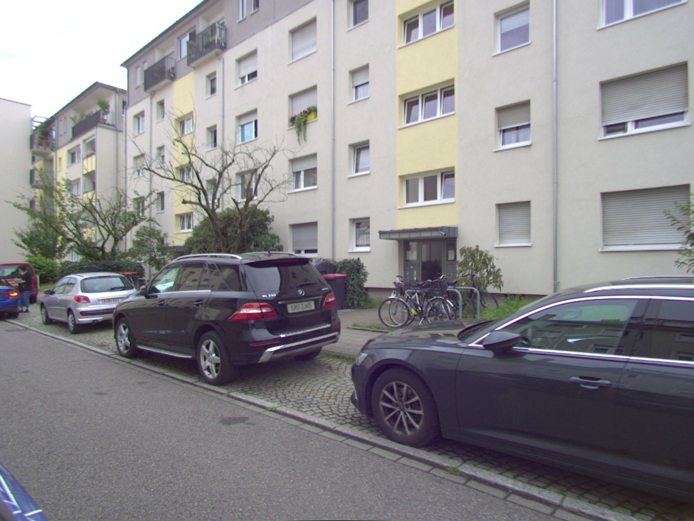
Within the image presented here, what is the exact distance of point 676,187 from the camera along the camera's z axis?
10.1 meters

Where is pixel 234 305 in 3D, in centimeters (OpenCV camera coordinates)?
(-147, 57, 562)

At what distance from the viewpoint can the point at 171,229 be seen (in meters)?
25.3

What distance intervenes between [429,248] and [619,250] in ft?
22.6

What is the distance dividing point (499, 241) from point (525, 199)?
1369 millimetres

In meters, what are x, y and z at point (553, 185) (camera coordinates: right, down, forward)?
(5.53, -1.95, 11.67)

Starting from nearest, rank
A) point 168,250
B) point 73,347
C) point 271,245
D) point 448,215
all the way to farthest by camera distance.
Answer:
point 73,347 → point 448,215 → point 271,245 → point 168,250

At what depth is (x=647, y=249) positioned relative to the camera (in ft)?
33.8

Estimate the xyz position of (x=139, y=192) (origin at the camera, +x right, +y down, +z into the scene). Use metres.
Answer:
(-13.60, -4.31, 28.22)

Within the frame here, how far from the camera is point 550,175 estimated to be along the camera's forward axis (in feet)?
38.5

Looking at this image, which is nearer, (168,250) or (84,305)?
(84,305)

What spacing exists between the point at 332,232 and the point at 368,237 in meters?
1.72

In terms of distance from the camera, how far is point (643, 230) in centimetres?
1052

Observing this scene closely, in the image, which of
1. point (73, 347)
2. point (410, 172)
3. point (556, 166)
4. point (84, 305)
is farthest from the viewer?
point (410, 172)

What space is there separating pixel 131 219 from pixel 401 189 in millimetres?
18315

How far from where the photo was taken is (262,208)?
1974 centimetres

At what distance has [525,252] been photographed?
12.1 metres

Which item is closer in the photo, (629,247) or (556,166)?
(629,247)

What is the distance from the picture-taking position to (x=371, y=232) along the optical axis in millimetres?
15629

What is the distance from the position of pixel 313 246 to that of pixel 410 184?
4804 mm

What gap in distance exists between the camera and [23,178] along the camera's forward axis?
39.6 metres

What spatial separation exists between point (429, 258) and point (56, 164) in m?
39.0

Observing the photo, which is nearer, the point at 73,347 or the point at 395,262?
the point at 73,347
